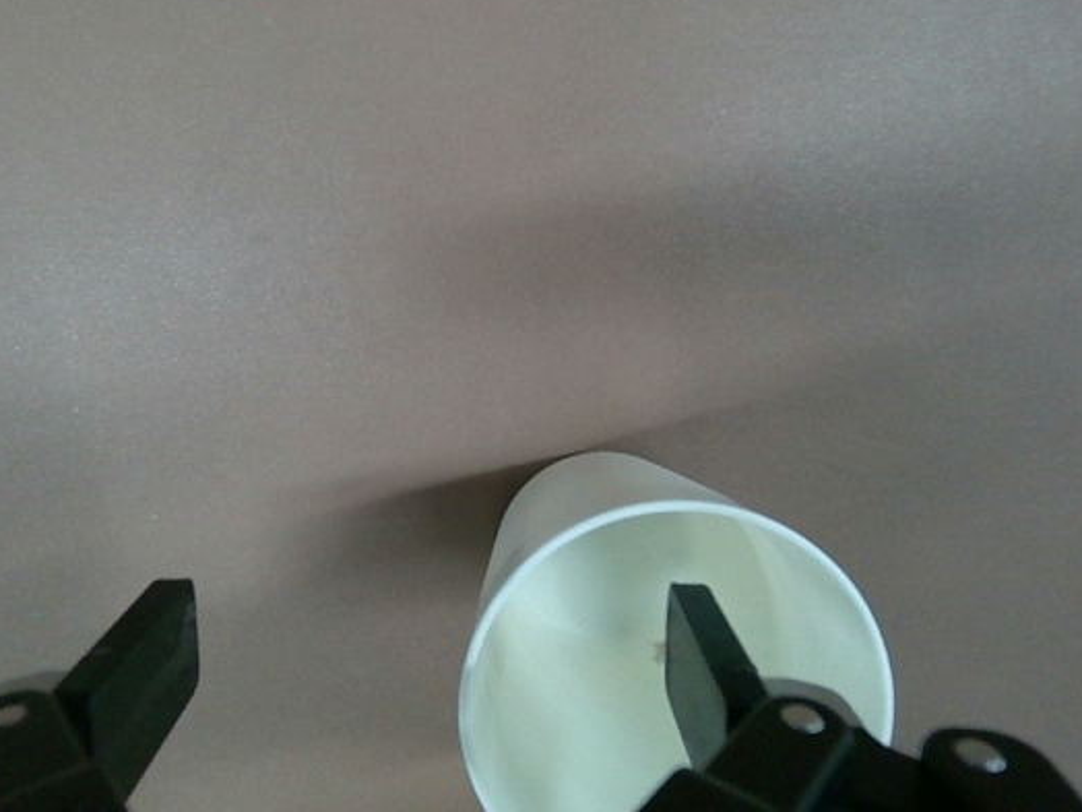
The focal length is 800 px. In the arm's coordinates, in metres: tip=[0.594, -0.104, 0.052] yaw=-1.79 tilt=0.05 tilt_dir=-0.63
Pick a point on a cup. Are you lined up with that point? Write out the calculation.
Cup: pixel (564, 713)
Going straight down, the gripper lands at: (440, 542)
Gap right in the image ≈ 0.031 m
Gap up in the image ≈ -0.034 m
Image right, in the arm's axes = (cos(yaw), sin(yaw)) = (cos(-1.79), sin(-1.79)) = (-0.217, -0.976)
Image up, in the arm's axes = (-sin(yaw), cos(yaw)) = (0.976, -0.217)
Move = gap right × image right + gap up × image up = 0.031 × (-0.217, -0.976) + (-0.034) × (0.976, -0.217) = (-0.040, -0.023) m
New position = tip + move = (0.594, -0.104) + (-0.040, -0.023) = (0.554, -0.127) m
Distance to move = √((-0.040)² + (-0.023)²) = 0.046 m
Lined up (within 0.02 m)? 0.046 ≥ 0.02, so no
